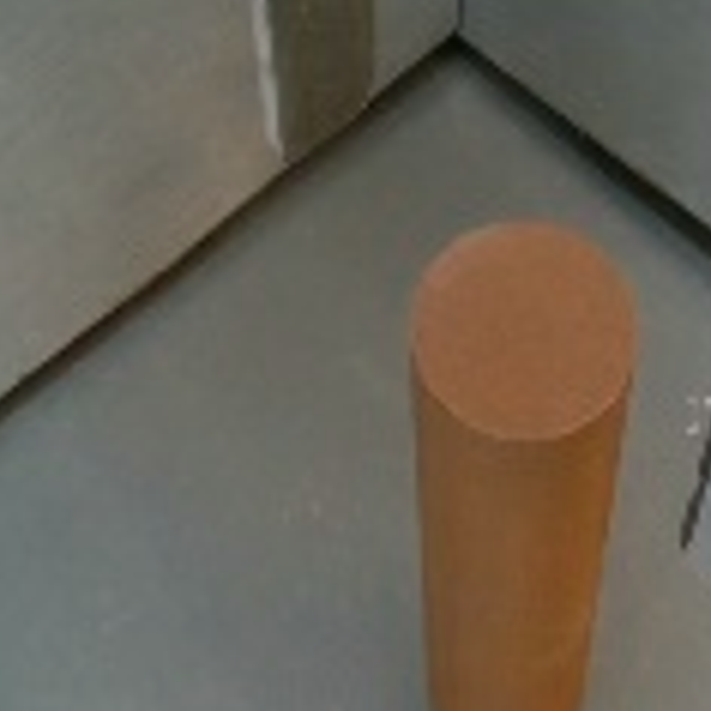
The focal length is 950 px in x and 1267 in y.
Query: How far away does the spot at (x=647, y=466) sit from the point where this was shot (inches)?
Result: approximately 10.6 in
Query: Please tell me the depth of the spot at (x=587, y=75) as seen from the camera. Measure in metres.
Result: approximately 0.334 m
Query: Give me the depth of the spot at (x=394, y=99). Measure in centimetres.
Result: approximately 36.7 cm
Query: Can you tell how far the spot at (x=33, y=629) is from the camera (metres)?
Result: approximately 0.260 m
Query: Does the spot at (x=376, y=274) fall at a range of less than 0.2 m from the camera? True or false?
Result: false
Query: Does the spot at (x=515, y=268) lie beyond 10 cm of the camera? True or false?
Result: true
